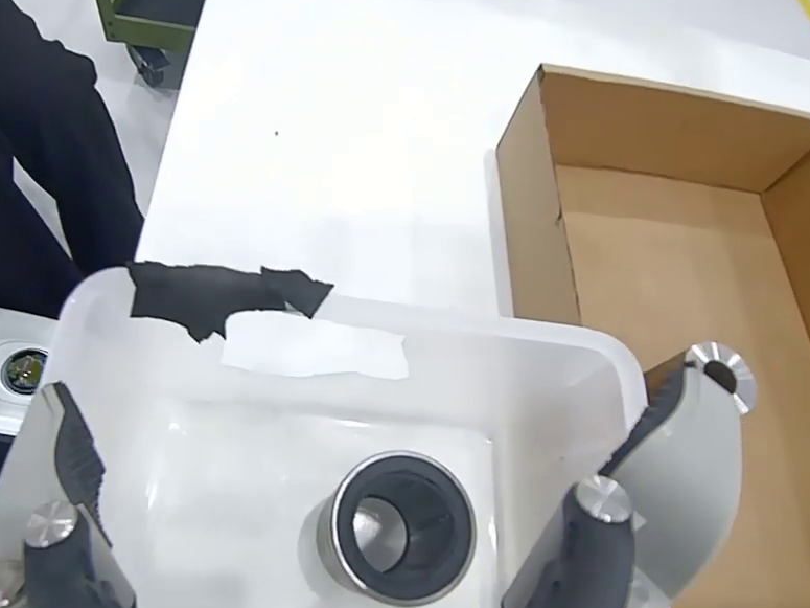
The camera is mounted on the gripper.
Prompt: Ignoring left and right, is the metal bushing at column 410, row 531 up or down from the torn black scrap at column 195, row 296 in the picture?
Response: Down.

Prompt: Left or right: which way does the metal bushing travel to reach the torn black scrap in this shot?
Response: Left.

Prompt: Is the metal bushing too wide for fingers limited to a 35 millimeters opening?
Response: Yes.

